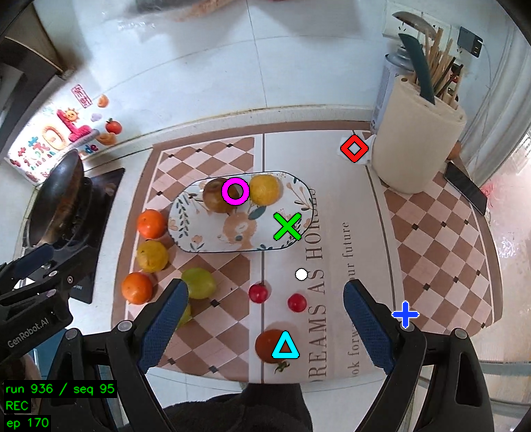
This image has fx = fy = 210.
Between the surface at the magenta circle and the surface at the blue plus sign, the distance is 0.371 m.
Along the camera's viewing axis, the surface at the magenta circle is 0.372 m out.
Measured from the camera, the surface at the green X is 0.372 m away.
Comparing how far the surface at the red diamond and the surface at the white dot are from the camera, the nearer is the surface at the white dot.
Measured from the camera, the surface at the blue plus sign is 0.277 m away.
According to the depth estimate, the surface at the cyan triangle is 0.258 m from the camera.
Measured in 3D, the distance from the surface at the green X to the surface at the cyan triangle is 0.195 m.
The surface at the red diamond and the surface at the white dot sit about 0.297 m from each other.
